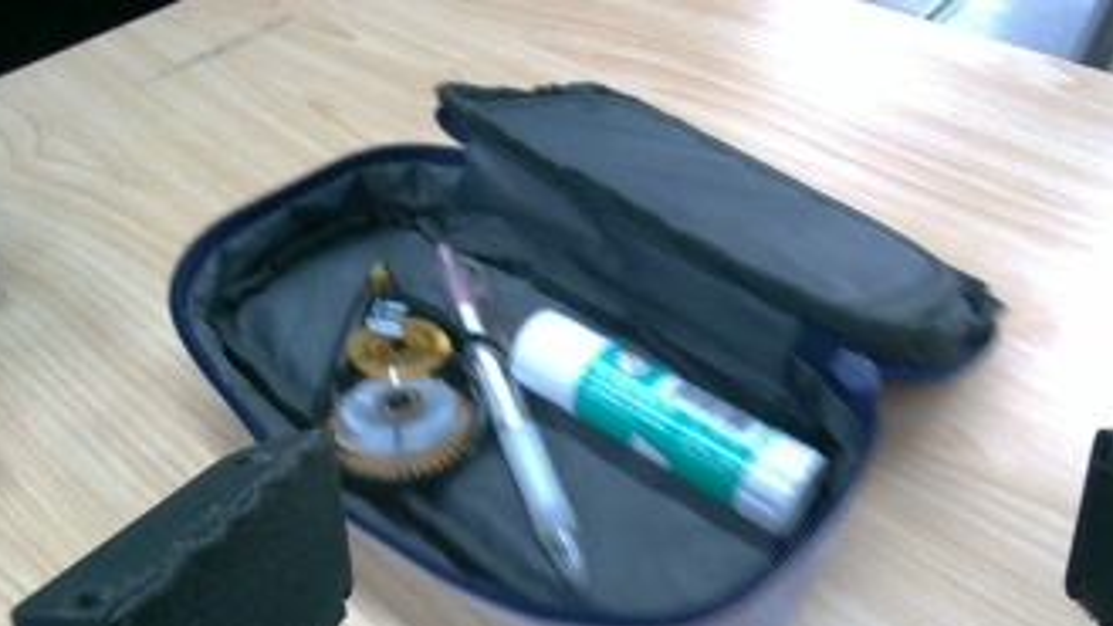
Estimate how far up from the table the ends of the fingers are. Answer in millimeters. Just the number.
103
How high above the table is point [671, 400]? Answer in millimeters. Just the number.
30
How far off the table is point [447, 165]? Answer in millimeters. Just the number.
31
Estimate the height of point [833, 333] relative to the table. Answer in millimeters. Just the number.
45
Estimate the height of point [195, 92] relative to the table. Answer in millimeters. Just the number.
0
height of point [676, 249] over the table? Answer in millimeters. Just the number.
46
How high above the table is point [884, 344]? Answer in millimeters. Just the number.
45
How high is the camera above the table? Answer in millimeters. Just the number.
197
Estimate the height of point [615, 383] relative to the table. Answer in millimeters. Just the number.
29
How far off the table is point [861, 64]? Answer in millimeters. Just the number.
0
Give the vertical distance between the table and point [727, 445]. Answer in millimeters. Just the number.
30
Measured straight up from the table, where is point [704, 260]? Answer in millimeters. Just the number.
48
